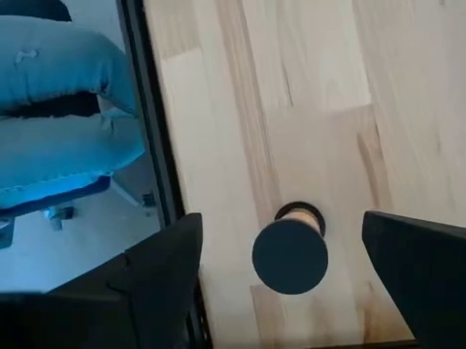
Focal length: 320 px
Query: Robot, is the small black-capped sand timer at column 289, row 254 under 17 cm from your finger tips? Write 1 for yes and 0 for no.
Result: 1
